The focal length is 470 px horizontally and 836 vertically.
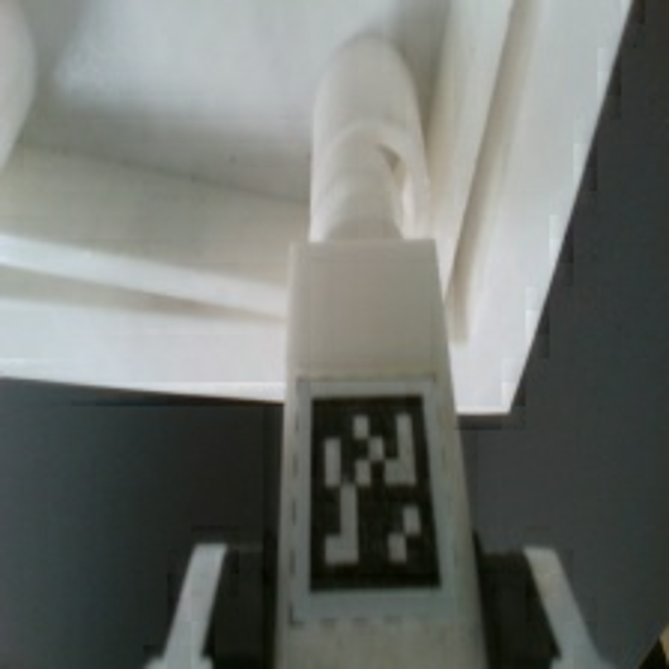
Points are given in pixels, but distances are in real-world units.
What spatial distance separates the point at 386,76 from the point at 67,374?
4.75 inches

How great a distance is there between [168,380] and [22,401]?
86mm

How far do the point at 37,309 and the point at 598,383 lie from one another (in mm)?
214

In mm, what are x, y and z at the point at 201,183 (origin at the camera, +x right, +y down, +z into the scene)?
(-46, -28, 159)

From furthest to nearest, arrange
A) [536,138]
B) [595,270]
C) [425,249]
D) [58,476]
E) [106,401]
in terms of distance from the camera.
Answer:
[58,476] > [106,401] > [595,270] > [536,138] > [425,249]

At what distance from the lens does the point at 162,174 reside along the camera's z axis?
15.8 centimetres

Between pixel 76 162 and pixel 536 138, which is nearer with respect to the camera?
pixel 536 138

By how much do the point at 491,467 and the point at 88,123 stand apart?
184mm

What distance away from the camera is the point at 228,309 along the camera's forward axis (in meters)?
0.151

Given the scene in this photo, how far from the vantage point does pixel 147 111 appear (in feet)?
0.490

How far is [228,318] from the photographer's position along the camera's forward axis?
15.2 cm

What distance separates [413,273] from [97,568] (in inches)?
9.25

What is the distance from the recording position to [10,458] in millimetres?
217

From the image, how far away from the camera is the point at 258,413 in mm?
207

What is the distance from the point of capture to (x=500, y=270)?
14.1 cm

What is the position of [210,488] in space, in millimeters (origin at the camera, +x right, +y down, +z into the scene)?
(-62, 43, 228)

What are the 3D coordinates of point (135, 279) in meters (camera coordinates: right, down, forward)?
(-0.061, -0.008, 0.143)

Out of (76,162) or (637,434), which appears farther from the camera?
(637,434)

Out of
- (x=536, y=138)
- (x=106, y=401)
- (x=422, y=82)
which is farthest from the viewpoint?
(x=106, y=401)

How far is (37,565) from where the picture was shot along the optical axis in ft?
0.832

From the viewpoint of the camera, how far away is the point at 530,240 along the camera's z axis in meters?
0.136

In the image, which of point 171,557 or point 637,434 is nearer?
point 637,434
